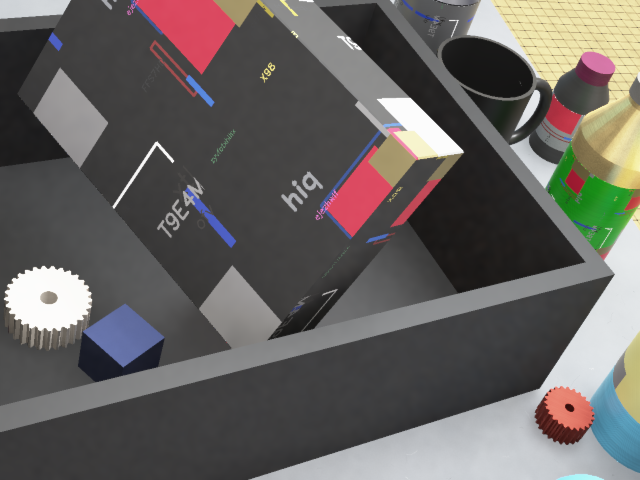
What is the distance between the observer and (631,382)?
67.5 centimetres

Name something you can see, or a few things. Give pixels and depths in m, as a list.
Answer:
- bottle [572,104]: 0.876 m

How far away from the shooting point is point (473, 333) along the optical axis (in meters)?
0.618

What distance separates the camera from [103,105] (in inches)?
24.06

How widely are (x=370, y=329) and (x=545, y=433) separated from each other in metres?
0.201

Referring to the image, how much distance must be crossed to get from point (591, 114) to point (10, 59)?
403 millimetres

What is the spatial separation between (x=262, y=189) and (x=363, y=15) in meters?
0.288

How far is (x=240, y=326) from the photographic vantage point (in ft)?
1.905

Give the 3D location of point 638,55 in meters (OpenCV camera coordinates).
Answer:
(0.822, -0.476, 2.720)

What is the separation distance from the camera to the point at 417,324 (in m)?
0.578

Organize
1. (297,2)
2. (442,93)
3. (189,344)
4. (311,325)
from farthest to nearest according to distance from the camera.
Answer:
1. (442,93)
2. (189,344)
3. (311,325)
4. (297,2)

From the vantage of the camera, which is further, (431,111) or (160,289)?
(431,111)

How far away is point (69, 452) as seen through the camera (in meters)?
0.509

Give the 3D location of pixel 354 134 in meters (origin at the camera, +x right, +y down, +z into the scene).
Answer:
(0.017, -0.053, 0.528)

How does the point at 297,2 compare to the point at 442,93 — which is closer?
the point at 297,2

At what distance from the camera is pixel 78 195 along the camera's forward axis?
74.6 cm

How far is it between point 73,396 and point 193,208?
138 millimetres

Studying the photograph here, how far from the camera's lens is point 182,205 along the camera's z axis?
1.938 feet
